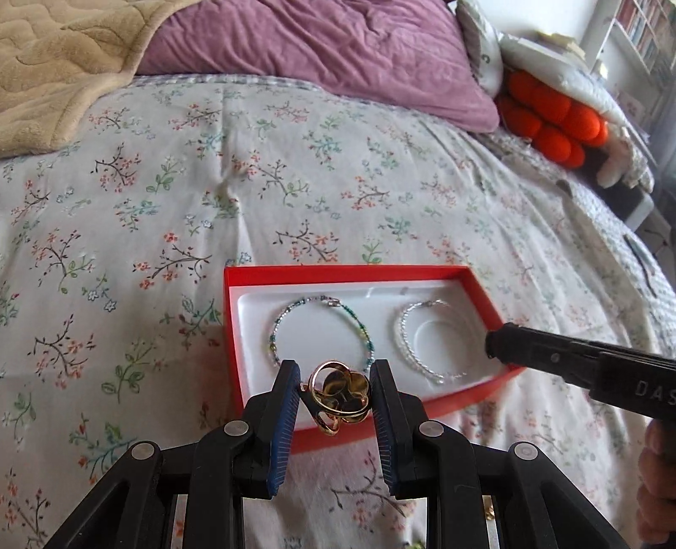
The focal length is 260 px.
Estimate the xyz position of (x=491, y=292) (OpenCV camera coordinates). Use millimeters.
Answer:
(160, 9, 295)

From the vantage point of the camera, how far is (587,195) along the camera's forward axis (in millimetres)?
482

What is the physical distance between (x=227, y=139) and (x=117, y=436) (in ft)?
0.938

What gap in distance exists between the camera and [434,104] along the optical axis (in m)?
0.562

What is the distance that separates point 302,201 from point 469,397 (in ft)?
0.744

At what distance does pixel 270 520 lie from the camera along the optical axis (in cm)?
12.5

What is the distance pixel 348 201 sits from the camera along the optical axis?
1.022ft

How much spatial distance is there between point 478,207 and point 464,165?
0.253 feet

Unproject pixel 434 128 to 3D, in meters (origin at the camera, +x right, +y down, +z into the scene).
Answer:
(0.165, -0.267, 0.464)

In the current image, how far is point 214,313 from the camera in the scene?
195 mm

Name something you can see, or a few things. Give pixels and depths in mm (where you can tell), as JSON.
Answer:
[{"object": "beige blanket", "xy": [55, 63]}, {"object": "green beaded bracelet", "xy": [363, 329]}, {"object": "orange cushion", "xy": [554, 118], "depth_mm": 604}, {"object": "red box", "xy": [230, 321], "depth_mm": 139}, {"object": "purple pillow", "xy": [321, 51], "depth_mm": 451}, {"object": "clear beaded bracelet", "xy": [404, 342]}]

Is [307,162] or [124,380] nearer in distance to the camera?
[124,380]

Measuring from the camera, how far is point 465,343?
0.204 metres

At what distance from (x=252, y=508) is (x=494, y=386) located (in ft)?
0.530

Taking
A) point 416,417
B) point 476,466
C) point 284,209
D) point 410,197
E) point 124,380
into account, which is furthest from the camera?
point 410,197

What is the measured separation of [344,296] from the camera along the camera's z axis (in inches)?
7.56

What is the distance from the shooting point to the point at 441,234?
0.323 meters

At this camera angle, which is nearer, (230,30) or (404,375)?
(404,375)
